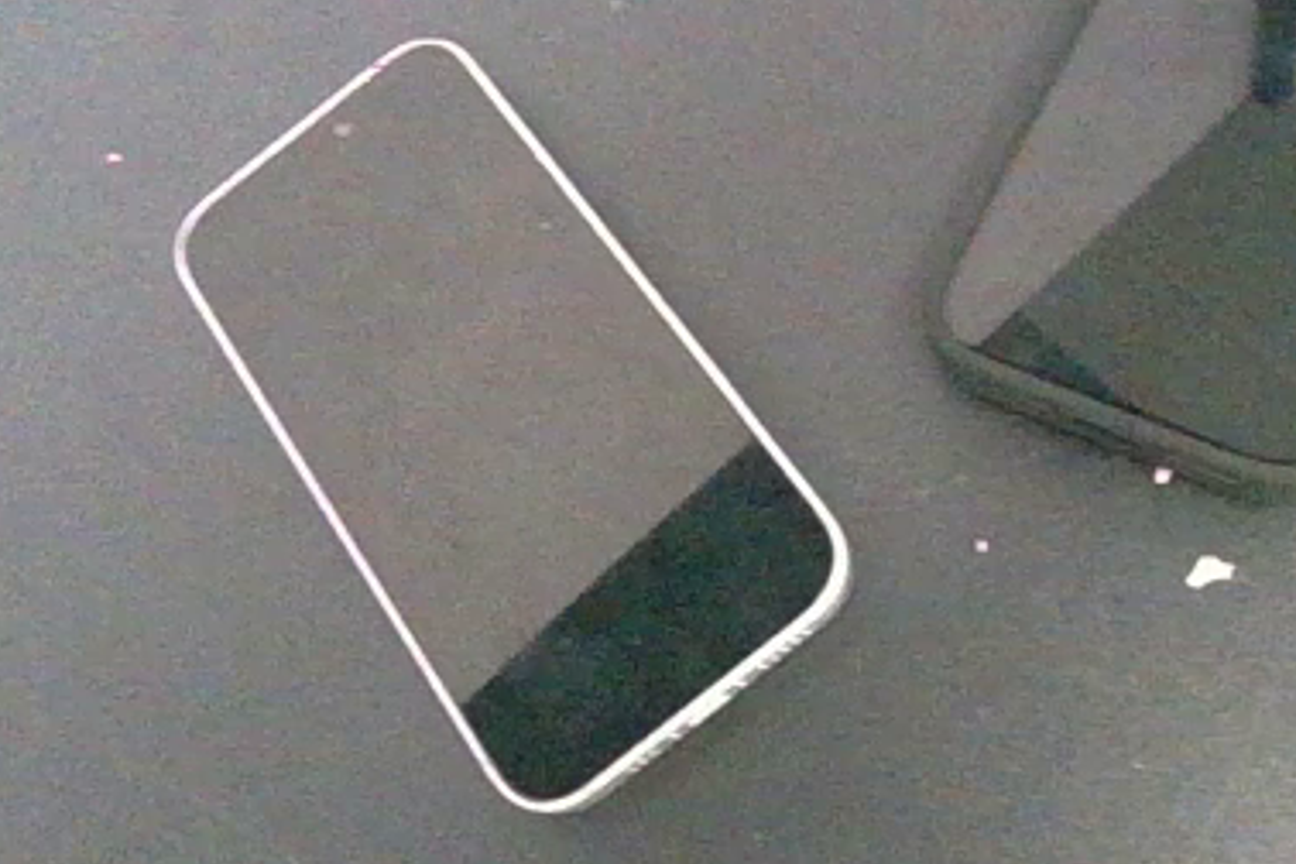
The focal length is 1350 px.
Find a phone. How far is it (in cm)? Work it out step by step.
Pixel: (584, 540)
Edges: (343, 544), (660, 298)
Apparent size = sqrt((660 - 343)^2 + (544 - 298)^2) = 401 px
Actual size ≈ 7.2 cm
Depth = focal length * actual size / apparent size = 1350 * 7.2 / 401 = 24.2 cm
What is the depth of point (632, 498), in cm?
23.2
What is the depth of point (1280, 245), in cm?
22.6
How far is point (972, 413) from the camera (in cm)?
23.0
